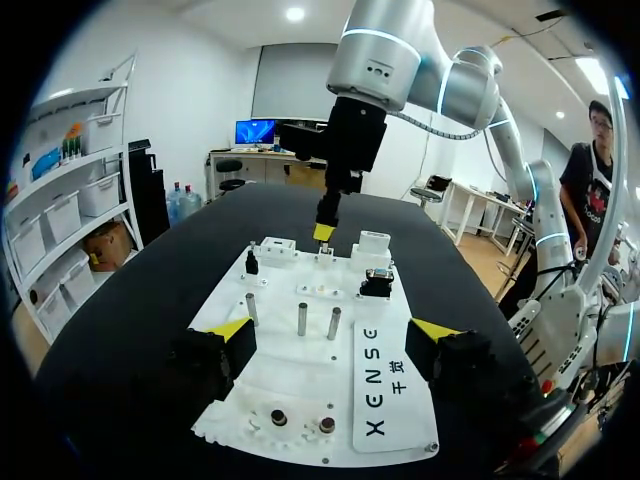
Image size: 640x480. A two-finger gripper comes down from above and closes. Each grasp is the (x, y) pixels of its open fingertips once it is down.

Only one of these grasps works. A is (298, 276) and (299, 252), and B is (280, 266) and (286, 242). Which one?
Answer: B

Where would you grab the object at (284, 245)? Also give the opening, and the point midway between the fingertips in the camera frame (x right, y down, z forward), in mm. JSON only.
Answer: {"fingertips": [[256, 248], [302, 256]], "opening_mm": 80, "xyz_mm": [-82, 13, 332]}

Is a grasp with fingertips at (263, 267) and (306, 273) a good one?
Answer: No

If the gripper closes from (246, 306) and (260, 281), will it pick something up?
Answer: No

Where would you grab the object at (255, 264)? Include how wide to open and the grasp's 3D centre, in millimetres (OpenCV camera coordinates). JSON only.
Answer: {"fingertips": [[233, 269], [275, 276]], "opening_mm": 61, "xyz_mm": [-101, 38, 266]}

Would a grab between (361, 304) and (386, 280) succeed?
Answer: Yes

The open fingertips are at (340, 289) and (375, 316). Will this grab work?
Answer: No

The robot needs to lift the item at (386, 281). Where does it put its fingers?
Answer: [[350, 286], [398, 295]]

